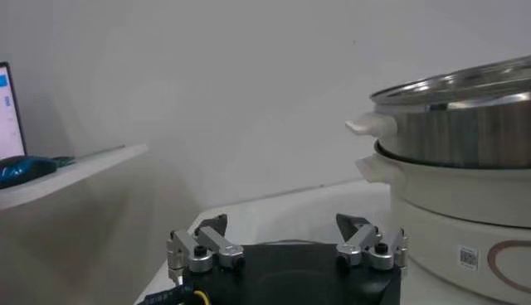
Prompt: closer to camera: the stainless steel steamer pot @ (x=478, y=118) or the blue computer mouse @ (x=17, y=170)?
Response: stainless steel steamer pot

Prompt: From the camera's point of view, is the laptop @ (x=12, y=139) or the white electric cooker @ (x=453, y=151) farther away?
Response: laptop

